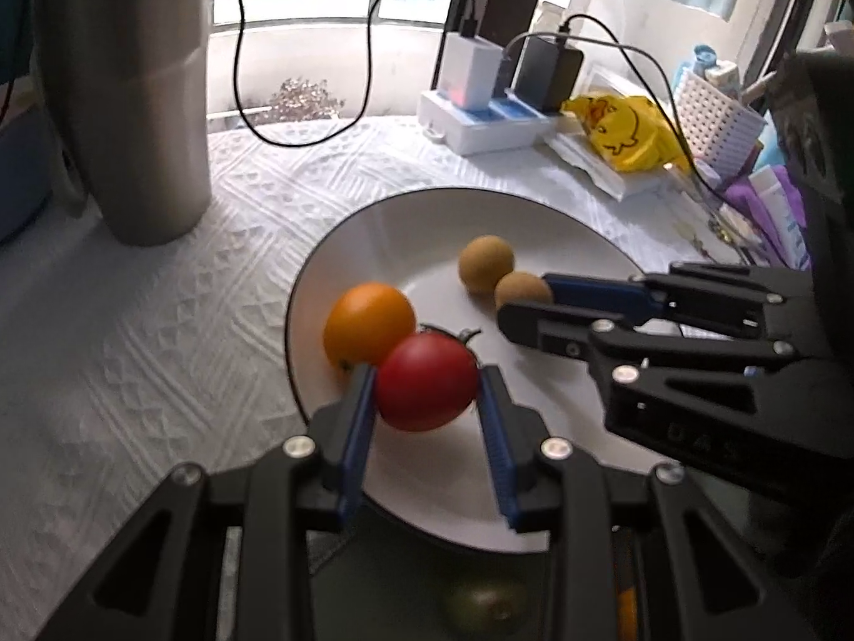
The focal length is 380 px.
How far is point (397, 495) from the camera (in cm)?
10.0
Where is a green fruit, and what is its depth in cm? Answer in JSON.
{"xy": [482, 606], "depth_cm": 7.8}
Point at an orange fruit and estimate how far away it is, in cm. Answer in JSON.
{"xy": [367, 323], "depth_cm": 12.8}
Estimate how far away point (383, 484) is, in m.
0.103
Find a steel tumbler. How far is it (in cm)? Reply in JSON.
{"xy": [127, 84], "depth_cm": 10.6}
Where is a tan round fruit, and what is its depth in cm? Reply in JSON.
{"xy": [486, 264], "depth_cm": 17.2}
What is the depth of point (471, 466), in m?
0.127
